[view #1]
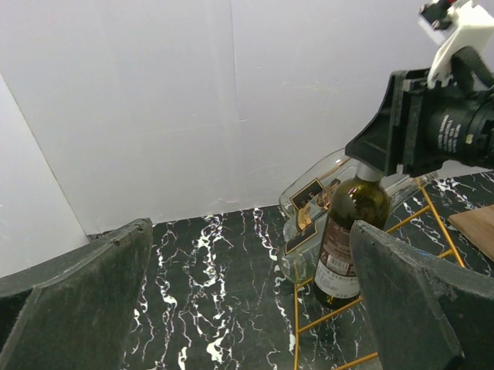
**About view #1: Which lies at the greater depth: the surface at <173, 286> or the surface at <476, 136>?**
the surface at <173, 286>

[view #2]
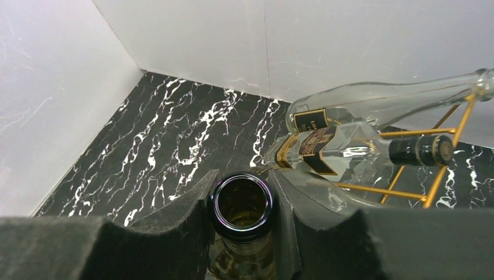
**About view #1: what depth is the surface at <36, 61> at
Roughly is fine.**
~599 mm

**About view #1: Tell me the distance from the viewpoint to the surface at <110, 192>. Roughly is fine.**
~763 mm

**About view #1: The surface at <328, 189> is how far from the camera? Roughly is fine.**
~620 mm

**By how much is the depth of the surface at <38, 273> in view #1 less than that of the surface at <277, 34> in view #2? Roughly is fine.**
353 mm

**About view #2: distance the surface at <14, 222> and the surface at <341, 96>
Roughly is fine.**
~391 mm

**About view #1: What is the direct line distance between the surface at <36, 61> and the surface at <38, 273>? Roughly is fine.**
~651 mm

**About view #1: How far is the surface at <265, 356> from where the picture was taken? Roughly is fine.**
~517 mm

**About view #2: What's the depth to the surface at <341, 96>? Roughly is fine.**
~376 mm

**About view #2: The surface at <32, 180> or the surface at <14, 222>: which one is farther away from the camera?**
the surface at <32, 180>

